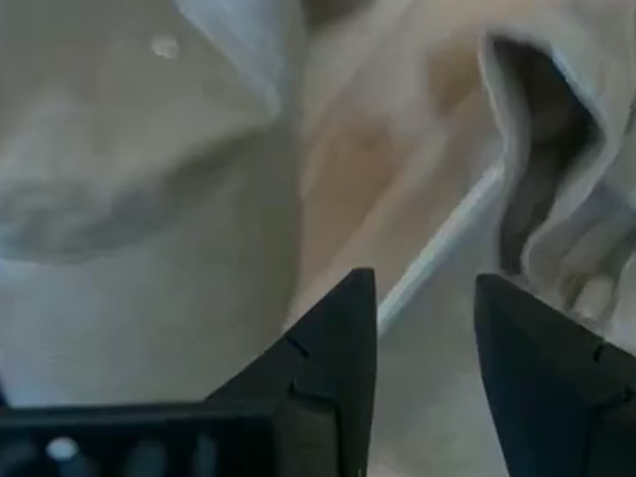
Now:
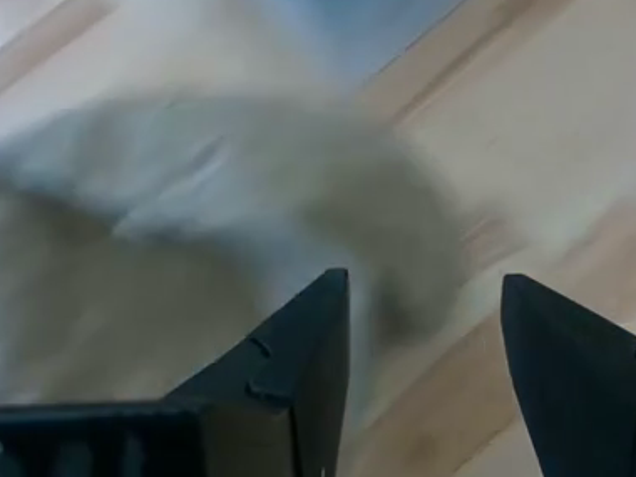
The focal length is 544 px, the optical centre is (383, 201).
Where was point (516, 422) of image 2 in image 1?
[473, 95]
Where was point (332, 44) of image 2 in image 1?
out of view
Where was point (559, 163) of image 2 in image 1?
out of view
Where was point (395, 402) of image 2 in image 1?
[347, 95]
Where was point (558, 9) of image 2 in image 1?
out of view
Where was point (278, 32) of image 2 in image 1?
out of view
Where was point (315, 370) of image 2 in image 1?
on the gripper
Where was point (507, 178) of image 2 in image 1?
out of view
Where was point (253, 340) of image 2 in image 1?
on the gripper
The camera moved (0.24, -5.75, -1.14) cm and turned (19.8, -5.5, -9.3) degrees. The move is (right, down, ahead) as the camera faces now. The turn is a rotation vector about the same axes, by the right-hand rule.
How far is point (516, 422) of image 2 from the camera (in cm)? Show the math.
Same point in image 1: (473, 95)
Lens distortion: small
Corrected for the turn = (473, 95) rotated by (-19.8, 5.5, 9.3) degrees = (529, 305)
Shift in y = 305 - 422 = -117 px
Pixels from centre = 305 - 201 = 104 px
Depth = (focal length · move down - pixels from centre · move ahead) / shift = (544 · (-5.75) - 104 · (-1.14)) / (-117) = (-3128 - (-118.56)) / (-117) = -3009.44 / (-117) = 25.7 cm
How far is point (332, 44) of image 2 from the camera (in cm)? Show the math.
Same point in image 1: out of view, so can't triangulate
Estimated depth ≈ 28.4 cm
